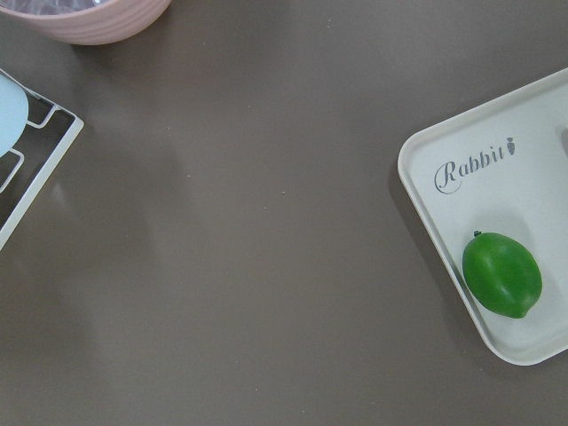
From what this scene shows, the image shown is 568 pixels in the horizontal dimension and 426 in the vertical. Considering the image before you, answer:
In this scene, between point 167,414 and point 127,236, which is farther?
point 127,236

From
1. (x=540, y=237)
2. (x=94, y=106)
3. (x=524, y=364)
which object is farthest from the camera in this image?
(x=94, y=106)

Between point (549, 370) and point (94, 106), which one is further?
point (94, 106)

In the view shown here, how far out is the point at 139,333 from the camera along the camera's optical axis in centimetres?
36.0

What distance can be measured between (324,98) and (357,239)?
14.0 centimetres

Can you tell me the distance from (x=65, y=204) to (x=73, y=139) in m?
0.063

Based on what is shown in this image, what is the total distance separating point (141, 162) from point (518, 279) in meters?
0.339

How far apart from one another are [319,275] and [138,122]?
0.737 ft

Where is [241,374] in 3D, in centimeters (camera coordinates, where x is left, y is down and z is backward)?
(3.6, 13.7, -35.2)

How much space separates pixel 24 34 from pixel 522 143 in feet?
1.649

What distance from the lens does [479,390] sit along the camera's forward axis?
0.347m

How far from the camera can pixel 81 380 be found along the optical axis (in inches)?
13.90

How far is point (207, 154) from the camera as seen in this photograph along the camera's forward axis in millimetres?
390

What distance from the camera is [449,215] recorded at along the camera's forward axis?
1.227ft

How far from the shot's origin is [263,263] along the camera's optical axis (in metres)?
0.370

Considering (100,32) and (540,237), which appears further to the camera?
(540,237)

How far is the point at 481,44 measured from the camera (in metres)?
0.408

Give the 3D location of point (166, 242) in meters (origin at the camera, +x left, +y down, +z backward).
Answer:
(0.107, 0.025, -0.374)

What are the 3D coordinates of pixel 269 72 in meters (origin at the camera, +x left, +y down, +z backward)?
(0.014, -0.140, -0.405)

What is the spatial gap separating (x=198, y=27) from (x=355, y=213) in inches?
9.64

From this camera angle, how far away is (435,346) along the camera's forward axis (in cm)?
35.4

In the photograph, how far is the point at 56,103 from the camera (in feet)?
1.278

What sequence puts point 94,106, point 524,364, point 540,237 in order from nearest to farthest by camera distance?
point 524,364
point 540,237
point 94,106
